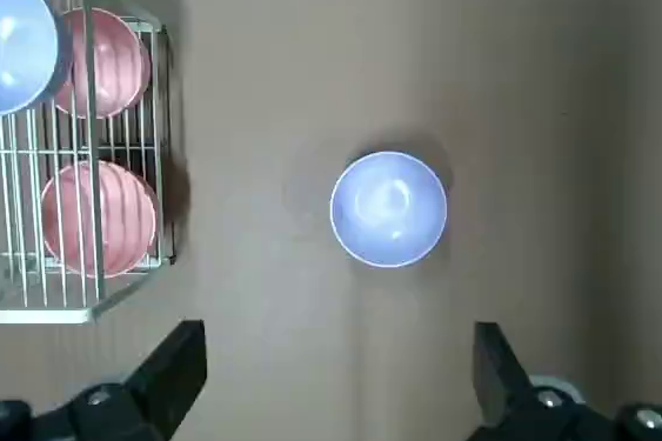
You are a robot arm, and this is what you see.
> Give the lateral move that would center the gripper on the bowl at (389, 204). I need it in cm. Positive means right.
+3.0
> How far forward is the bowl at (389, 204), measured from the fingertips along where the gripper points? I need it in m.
0.417
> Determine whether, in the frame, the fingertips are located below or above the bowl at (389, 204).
below
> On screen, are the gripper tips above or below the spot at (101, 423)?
above
